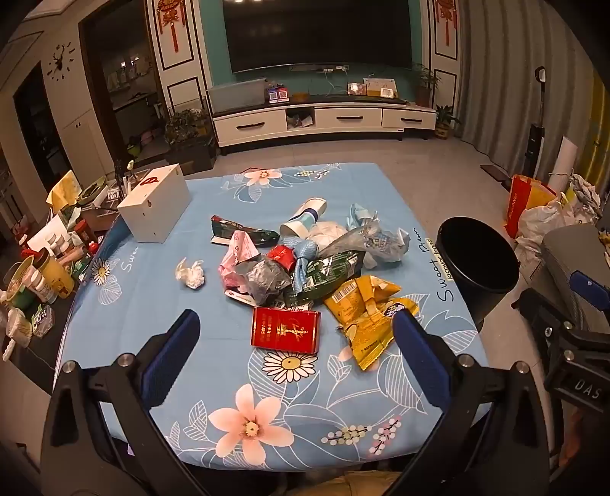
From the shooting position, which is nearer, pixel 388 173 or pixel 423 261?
pixel 423 261

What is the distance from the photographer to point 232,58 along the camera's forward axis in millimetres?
1481

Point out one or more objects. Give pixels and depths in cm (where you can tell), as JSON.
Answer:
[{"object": "white TV cabinet", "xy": [324, 120], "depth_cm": 175.9}, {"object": "yellow snack bag", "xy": [368, 316], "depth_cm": 26.5}, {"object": "dark wall-mounted television", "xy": [318, 34]}, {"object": "blue floral cloth", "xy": [212, 210]}, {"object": "green wrapper", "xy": [324, 276], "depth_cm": 33.3}, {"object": "red cigarette box", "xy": [286, 330], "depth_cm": 29.6}]

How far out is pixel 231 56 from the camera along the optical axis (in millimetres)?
1469

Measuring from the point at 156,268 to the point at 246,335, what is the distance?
268 mm

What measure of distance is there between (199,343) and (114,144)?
2959 millimetres

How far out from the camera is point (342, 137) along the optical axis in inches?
75.44

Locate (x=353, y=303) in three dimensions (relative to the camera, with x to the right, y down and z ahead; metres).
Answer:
(0.082, 0.082, 0.320)

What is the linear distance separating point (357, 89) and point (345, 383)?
2.30 meters

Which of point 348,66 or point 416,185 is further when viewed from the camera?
point 348,66

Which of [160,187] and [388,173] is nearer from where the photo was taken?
[160,187]

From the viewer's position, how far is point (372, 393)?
0.25 metres

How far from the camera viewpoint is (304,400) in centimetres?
25.4

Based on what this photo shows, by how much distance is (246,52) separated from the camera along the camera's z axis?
1456 millimetres

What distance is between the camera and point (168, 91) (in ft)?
5.33

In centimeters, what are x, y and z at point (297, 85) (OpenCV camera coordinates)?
(2.2, -144.5, 175.9)

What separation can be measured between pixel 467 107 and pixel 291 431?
117.43 inches

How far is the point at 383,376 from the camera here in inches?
10.38
